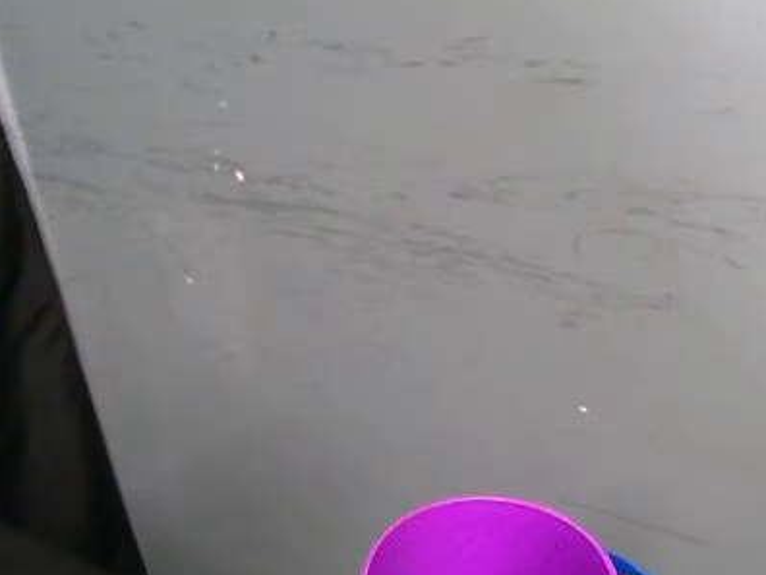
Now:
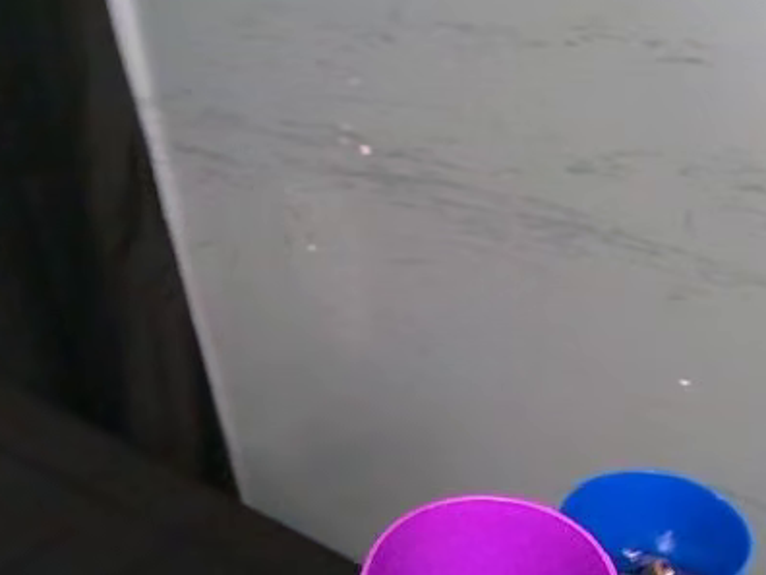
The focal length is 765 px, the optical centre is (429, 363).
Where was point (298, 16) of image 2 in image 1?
[159, 34]
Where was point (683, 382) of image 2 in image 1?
[580, 408]
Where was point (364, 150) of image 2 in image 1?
[238, 176]
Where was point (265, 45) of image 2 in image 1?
[125, 65]
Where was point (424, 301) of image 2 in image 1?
[312, 334]
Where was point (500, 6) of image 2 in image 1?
[371, 24]
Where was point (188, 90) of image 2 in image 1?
[45, 113]
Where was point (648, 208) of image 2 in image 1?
[537, 233]
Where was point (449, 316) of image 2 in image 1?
[339, 349]
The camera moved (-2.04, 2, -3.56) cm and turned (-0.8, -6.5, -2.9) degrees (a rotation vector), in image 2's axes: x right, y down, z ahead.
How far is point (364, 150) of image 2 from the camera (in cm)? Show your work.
Match in image 1: (238, 176)
Lens distortion: small
Corrected for the turn = (238, 176) rotated by (0.8, 6.5, 2.9) degrees = (337, 162)
Parallax in x = 337 - 364 = -27 px
Pixels from centre = 337 - 429 = -92 px
Depth = (focal length × move right - pixels from centre × move ahead) / parallax = (765 × (-2.04) - (-92) × (-3.56)) / (-27) = (-1560.6 - 327.52) / (-27) = -1888.12 / (-27) = 69.9 cm
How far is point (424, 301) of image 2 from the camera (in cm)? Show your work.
Match in image 1: (312, 334)
Lens distortion: small
Corrected for the turn = (312, 334) rotated by (0.8, 6.5, 2.9) degrees = (401, 320)
Parallax in x = 401 - 424 = -23 px
Pixels from centre = 401 - 429 = -28 px
Depth = (focal length × move right - pixels from centre × move ahead) / parallax = (765 × (-2.04) - (-28) × (-3.56)) / (-23) = (-1560.6 - 99.68) / (-23) = -1660.28 / (-23) = 72.2 cm
